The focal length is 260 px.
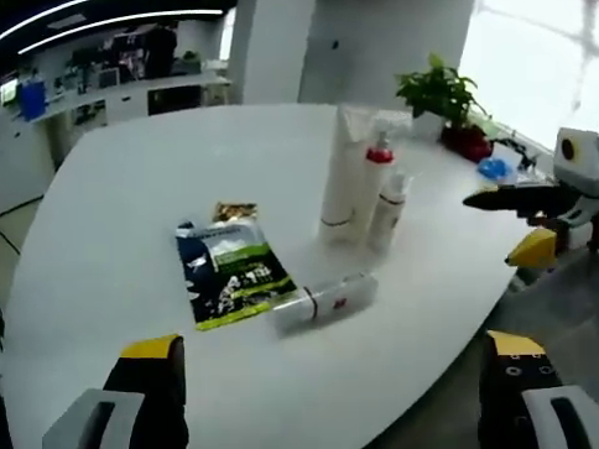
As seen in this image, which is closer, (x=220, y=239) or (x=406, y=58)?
(x=220, y=239)

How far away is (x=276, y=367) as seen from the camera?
20.9cm

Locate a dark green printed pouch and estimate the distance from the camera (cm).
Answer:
[228, 269], 29.7 cm

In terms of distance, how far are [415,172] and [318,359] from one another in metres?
0.57

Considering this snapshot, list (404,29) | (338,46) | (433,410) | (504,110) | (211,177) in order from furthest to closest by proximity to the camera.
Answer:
(338,46)
(404,29)
(504,110)
(211,177)
(433,410)

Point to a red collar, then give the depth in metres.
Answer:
[379, 155], 0.309 metres

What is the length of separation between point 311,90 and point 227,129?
2.95m

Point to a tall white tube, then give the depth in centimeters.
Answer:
[342,170], 29.5 centimeters

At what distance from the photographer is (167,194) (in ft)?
1.37

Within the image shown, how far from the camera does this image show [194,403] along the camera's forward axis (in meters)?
0.17

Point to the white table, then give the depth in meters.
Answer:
(126, 207), 0.376 meters

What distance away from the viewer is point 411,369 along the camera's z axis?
0.692 feet

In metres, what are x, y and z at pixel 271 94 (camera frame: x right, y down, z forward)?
(-0.333, -1.432, 2.646)

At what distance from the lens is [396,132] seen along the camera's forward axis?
996 millimetres

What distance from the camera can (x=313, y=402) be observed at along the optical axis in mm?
184

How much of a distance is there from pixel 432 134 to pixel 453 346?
38.40 inches

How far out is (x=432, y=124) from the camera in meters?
0.93

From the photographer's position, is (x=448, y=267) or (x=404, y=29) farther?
(x=404, y=29)

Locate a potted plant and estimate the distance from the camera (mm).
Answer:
[444,95], 847 mm

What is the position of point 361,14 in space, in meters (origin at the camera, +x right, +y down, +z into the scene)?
(0.660, -2.490, 2.290)

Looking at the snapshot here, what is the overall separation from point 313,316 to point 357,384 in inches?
3.12

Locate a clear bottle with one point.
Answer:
(324,301)

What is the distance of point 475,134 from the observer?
2.857ft
